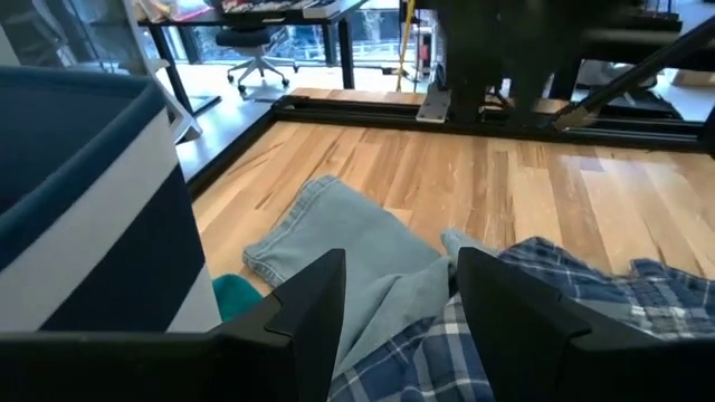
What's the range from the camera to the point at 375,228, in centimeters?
41 cm

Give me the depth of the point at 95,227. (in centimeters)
13 cm

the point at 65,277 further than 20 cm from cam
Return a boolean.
False

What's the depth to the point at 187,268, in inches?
7 in

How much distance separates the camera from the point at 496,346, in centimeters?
8 cm

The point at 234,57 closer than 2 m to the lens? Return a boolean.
False

